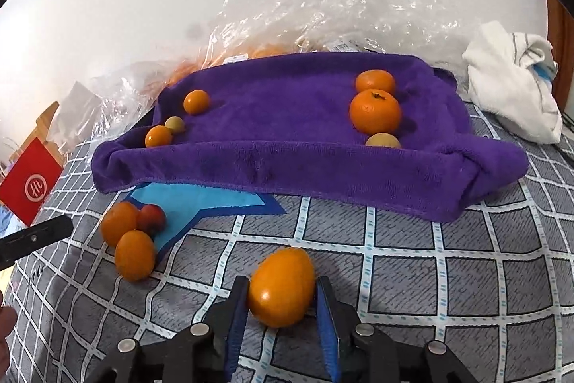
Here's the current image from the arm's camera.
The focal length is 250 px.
**Which is closer to the camera if you compare the purple towel and the small red fruit?
[A] the purple towel
[B] the small red fruit**
B

**Could you tell me the width of the orange seen at (x=282, y=283)? No need to be exact.**
3 cm

**How far is the orange seen at (x=282, y=283) from me, looking through this camera?
[A] 7 cm
[B] 10 cm**
B

